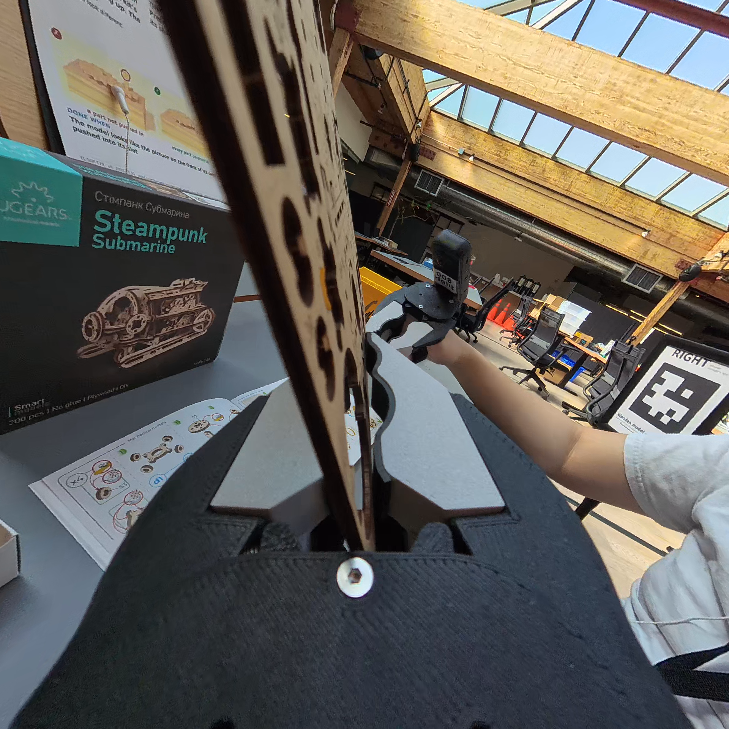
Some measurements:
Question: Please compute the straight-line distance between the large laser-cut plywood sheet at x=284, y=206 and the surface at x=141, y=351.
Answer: ~11.2 in.

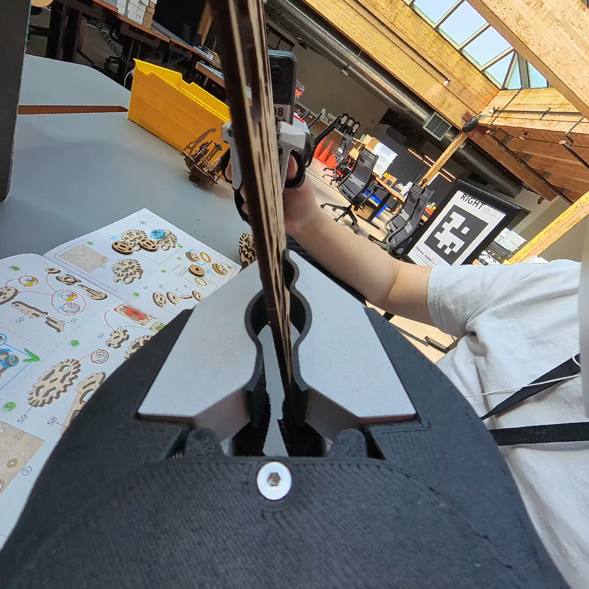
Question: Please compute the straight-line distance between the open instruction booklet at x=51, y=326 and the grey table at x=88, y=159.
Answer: ~11.7 in.

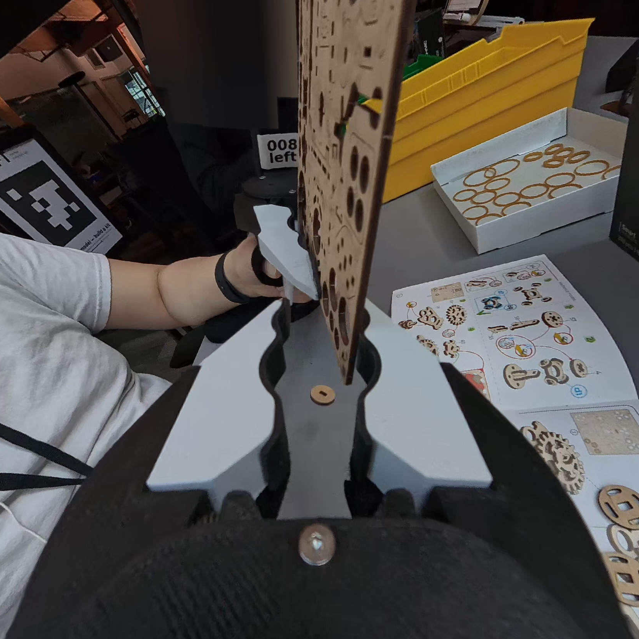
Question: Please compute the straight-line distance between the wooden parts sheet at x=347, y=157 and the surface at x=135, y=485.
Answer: ~4.0 in.

